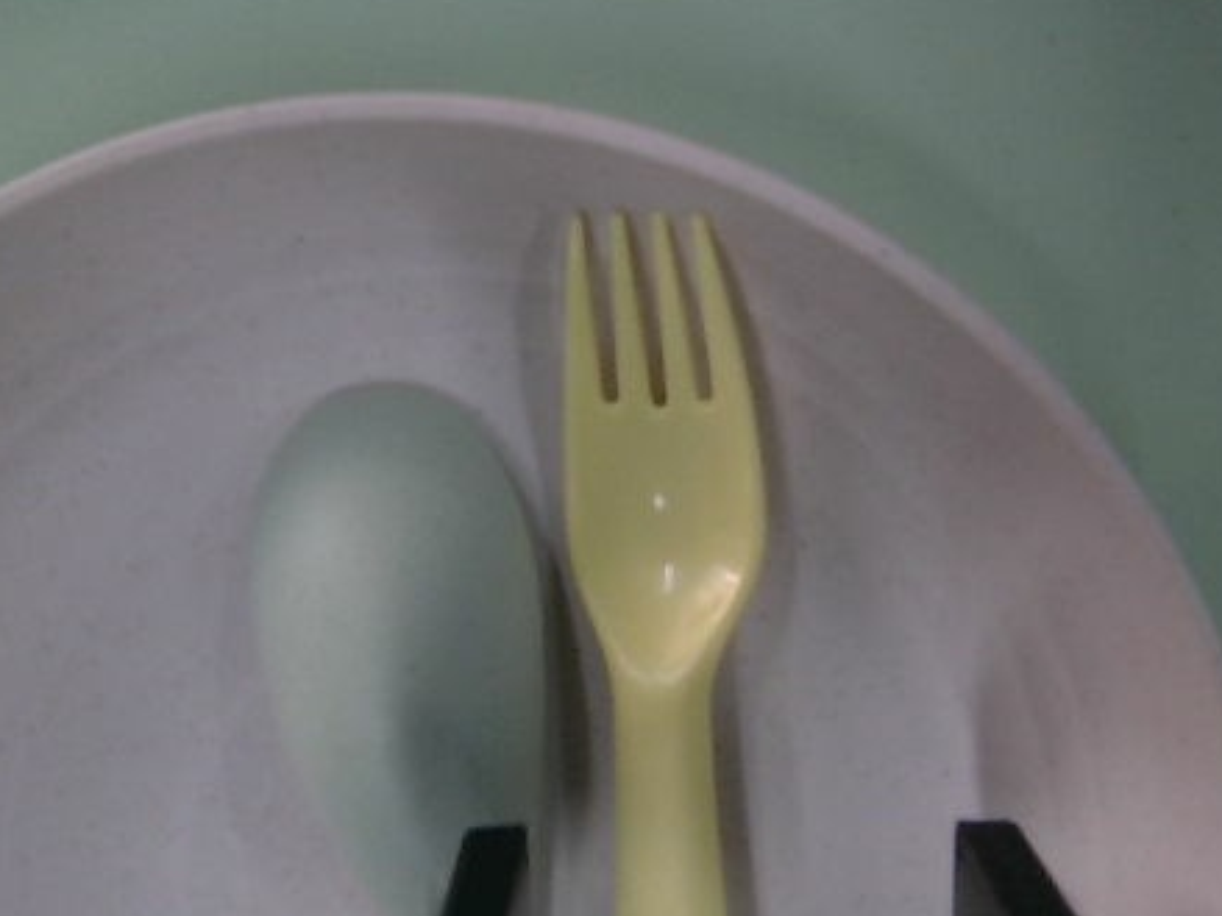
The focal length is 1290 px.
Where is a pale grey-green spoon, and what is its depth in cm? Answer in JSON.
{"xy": [402, 591], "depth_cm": 15.9}
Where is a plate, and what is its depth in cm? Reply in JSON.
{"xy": [29, 675], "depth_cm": 16.8}
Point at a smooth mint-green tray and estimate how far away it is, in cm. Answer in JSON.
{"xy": [1139, 62], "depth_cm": 16.5}
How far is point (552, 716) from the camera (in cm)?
17.0
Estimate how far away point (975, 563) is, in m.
0.161
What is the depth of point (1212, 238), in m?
0.167
